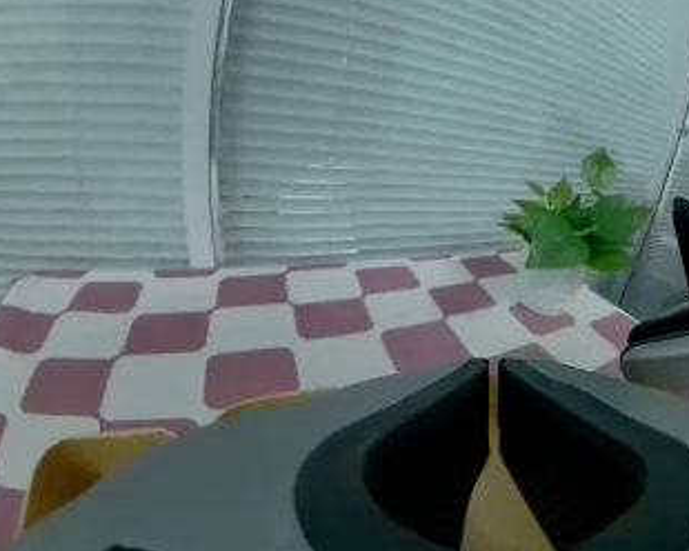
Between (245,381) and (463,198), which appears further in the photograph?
(463,198)

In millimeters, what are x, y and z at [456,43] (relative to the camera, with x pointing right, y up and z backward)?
(138, 334, -392)

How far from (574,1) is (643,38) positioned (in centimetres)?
24.3

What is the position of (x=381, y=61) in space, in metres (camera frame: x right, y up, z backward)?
(0.030, 0.283, -0.398)

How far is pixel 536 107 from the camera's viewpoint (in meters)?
0.460

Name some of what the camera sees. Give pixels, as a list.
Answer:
- thin slit (496,385)

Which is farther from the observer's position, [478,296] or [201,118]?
[478,296]

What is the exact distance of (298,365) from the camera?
13.56 inches

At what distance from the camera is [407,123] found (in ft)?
1.473

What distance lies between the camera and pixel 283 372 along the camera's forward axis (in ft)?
1.109

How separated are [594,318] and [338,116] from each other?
0.455 metres

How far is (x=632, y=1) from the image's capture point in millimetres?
346

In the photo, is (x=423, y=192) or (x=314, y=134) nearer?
(x=314, y=134)

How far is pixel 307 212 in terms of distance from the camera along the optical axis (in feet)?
1.625

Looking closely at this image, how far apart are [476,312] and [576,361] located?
0.138 metres

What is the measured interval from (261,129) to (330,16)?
0.168m

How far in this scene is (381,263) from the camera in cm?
51.3

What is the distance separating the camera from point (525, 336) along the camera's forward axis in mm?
365
